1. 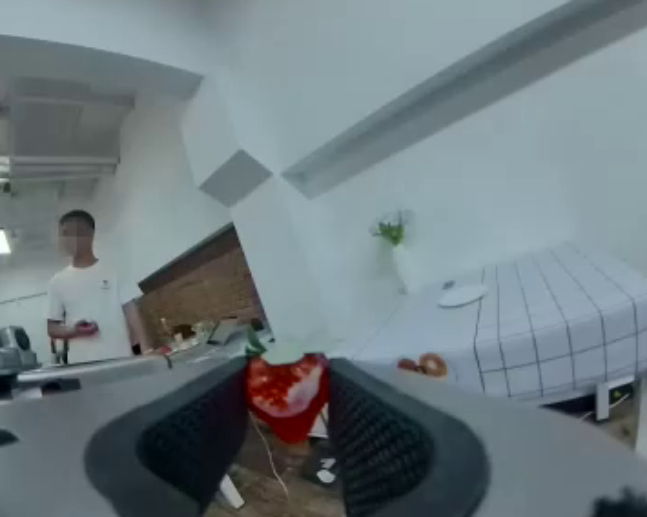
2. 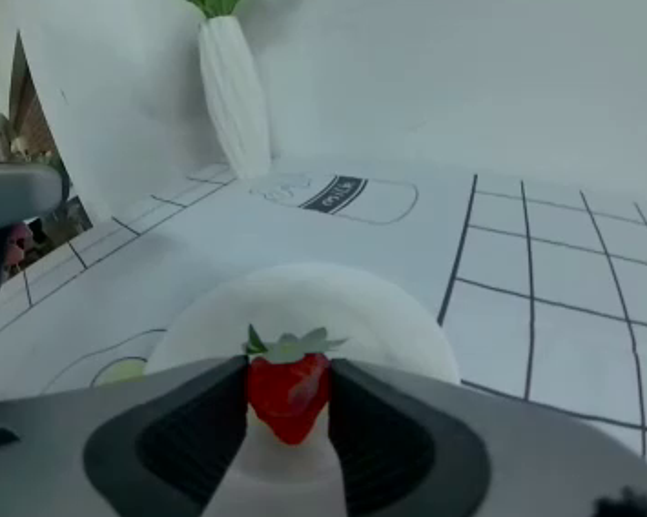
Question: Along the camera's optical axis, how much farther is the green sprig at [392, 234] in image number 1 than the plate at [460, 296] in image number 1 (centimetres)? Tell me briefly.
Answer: Around 23.6 centimetres, I think.

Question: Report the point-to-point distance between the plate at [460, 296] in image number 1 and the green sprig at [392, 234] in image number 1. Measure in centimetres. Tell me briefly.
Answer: Approximately 35.1 centimetres.

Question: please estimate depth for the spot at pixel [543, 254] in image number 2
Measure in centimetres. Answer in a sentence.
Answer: I'd say 18.1 centimetres.

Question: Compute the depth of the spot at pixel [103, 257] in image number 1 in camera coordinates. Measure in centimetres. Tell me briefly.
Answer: Estimated at 310.1 centimetres.

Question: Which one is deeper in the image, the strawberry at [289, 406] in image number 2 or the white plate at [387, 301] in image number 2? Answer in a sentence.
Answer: The white plate is more distant.

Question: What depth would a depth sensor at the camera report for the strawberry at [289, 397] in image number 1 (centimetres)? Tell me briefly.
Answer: Depth: 10.2 centimetres.

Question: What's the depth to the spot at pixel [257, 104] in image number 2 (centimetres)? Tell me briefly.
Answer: About 30.0 centimetres.

